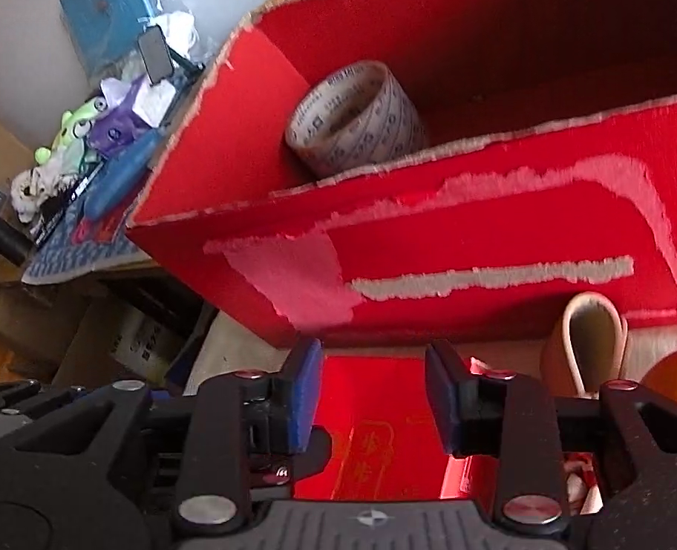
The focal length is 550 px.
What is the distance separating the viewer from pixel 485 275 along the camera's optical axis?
209 mm

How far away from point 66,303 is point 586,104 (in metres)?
1.24

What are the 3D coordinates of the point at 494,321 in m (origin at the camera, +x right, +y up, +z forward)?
(0.070, -0.021, 0.242)

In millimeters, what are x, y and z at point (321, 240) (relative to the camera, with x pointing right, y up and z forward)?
(-7, 14, 218)

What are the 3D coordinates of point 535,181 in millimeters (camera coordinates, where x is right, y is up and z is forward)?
(59, 27, 157)

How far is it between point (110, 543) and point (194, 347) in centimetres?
106.1

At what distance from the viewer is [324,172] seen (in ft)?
1.18

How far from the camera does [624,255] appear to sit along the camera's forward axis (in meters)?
0.18

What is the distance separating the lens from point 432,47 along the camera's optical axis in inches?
13.47

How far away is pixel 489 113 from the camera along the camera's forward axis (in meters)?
0.35

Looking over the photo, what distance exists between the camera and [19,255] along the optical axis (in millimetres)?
910

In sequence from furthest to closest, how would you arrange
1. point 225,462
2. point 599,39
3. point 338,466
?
point 599,39 → point 338,466 → point 225,462

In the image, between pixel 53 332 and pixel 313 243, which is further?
pixel 53 332

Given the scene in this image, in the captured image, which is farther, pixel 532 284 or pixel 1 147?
pixel 1 147

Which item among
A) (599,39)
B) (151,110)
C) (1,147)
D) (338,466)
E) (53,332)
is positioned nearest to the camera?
(338,466)

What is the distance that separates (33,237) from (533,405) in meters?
1.08

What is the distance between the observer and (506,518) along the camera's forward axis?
2.21 inches

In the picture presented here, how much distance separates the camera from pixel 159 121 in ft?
2.71

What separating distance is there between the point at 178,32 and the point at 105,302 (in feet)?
2.39

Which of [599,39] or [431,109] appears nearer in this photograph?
[599,39]

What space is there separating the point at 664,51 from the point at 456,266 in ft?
0.72

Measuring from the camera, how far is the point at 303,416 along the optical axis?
0.10m

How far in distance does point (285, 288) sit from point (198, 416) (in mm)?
184
